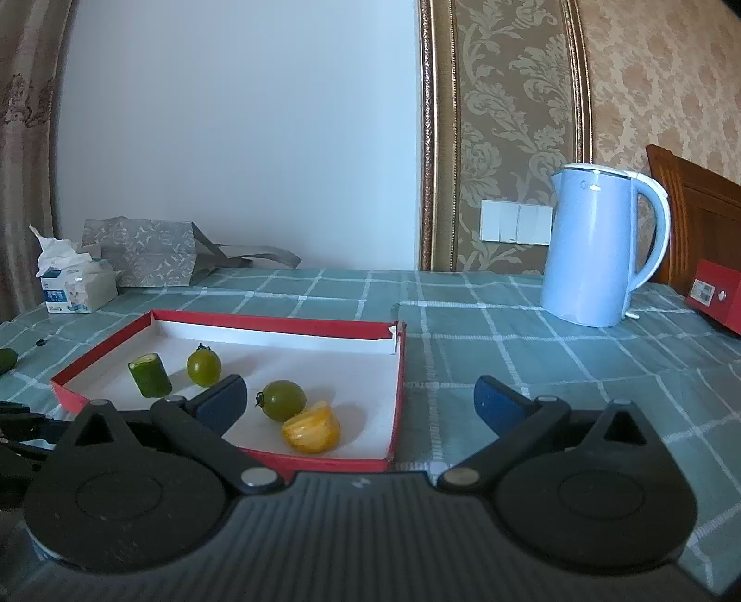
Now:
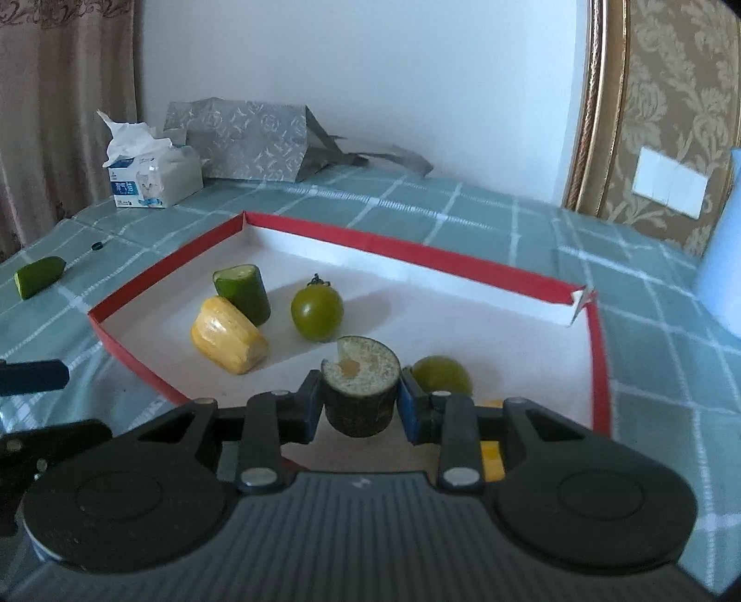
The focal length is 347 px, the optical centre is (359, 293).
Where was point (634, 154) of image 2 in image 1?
[476, 208]
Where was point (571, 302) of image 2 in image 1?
[390, 336]
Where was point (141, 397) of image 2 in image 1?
hidden
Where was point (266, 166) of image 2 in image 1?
[166, 275]
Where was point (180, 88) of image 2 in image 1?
[90, 203]
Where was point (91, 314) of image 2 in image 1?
[54, 380]
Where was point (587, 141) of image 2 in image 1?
[429, 209]
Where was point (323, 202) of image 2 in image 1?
[212, 299]
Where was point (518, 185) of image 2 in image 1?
[382, 261]
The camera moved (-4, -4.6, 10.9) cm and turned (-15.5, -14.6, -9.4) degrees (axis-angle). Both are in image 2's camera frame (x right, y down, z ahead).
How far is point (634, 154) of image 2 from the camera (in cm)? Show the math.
In image 1: (476, 208)
Lens distortion: too large to triangulate
Depth by eye ≈ 43.2 cm
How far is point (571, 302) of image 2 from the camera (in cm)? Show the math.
In image 1: (390, 336)
Lens distortion: too large to triangulate
Depth by eye ≈ 23.0 cm
